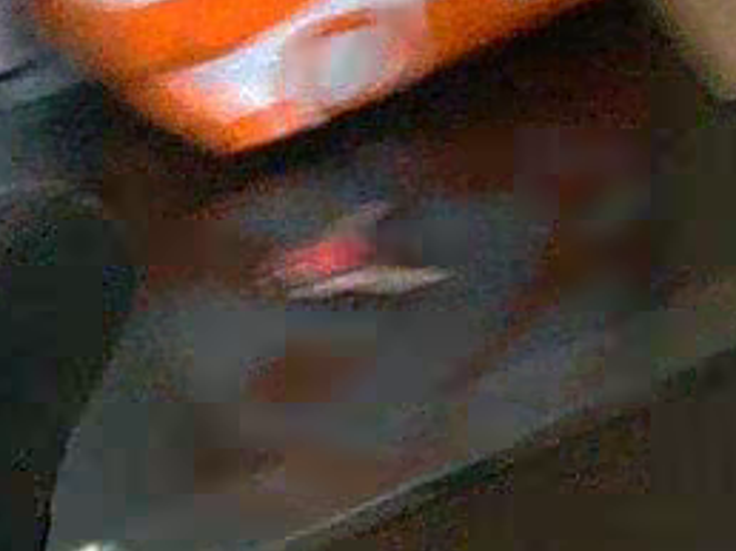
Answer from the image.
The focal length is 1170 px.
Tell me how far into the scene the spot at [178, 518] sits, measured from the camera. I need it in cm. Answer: 39.3 cm
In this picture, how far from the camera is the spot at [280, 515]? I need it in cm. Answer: 38.7 cm
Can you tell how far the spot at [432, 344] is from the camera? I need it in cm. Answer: 42.9 cm
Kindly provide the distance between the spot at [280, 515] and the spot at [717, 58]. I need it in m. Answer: 0.292 m
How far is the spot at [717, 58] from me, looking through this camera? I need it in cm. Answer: 52.1 cm
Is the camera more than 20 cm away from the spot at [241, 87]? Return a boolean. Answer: true
